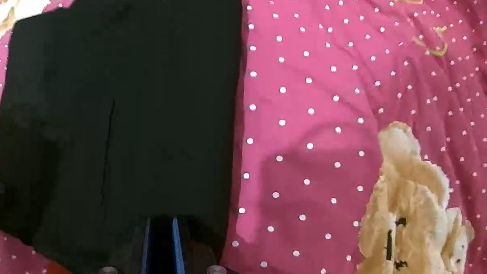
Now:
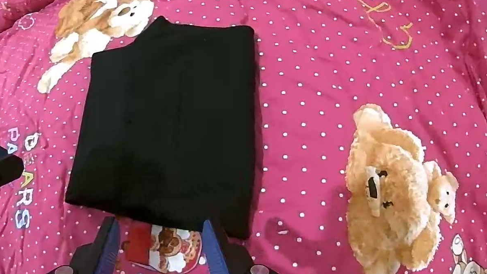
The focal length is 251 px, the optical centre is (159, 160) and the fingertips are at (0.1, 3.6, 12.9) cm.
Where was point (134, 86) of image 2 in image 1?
[59, 63]
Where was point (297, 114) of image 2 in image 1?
[301, 127]
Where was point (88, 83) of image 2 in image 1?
[7, 60]
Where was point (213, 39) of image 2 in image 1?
out of view
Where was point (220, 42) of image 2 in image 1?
[189, 1]
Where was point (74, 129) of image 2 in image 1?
out of view
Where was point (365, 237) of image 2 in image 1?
out of view
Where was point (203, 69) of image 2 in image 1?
[158, 41]
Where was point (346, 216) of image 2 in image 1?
out of view
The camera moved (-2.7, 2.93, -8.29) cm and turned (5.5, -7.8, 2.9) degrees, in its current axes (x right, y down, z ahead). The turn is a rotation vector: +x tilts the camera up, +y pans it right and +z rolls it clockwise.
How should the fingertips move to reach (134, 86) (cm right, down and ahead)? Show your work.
Match in image 1: (59, 63)
Lens distortion: too large to triangulate
Estimated depth ≈ 27.2 cm
Right of the camera ≈ -2.8 cm
Down from the camera ≈ -8.3 cm
Offset = (right, down, depth) − fingertips = (-2.8, -8.3, 27.2) − (0.1, 3.6, 12.9) = (-2.9, -11.9, 14.3) cm
Between the fingers? no
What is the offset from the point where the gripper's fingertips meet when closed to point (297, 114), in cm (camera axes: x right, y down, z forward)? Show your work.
Match in image 1: (301, 127)
Lens distortion: too large to triangulate
Estimated depth ≈ 19.5 cm
Right of the camera ≈ 12.2 cm
Down from the camera ≈ -4.1 cm
Offset = (right, down, depth) − fingertips = (12.2, -4.1, 19.5) − (0.1, 3.6, 12.9) = (12.1, -7.7, 6.6) cm
Between the fingers? no
